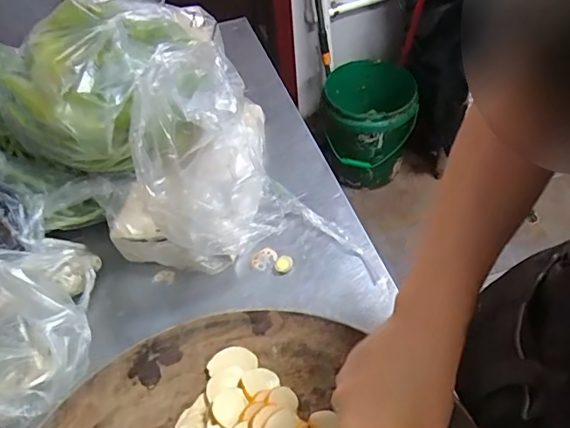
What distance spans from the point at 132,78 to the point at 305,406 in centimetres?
43.5

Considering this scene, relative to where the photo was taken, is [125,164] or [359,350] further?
[125,164]

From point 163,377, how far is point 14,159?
0.41 metres

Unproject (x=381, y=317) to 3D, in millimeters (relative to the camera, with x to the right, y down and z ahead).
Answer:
(118, 126, 607)

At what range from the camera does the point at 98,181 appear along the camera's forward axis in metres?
0.70

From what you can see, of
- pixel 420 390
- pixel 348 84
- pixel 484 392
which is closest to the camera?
pixel 420 390

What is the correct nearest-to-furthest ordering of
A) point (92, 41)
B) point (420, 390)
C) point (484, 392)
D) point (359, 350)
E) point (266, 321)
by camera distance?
1. point (420, 390)
2. point (359, 350)
3. point (484, 392)
4. point (266, 321)
5. point (92, 41)

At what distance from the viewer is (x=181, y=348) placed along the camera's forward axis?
0.52m

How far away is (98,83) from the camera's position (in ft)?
2.04

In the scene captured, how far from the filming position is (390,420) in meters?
0.33

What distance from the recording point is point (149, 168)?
516 mm

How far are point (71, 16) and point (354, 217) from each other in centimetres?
47.7

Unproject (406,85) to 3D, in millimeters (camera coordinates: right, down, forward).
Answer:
(386, -409, 1578)

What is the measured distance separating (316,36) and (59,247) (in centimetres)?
122.6

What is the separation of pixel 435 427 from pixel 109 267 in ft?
1.67

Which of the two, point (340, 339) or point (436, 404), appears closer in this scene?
point (436, 404)

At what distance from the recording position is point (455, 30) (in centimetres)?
133.7

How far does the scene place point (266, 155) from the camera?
776mm

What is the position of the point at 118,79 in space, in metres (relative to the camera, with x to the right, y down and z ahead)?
(-0.206, -0.167, 0.626)

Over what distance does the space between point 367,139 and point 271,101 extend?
2.161 ft

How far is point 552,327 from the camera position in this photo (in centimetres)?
40.5

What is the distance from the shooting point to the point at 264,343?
520mm

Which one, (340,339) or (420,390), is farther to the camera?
(340,339)
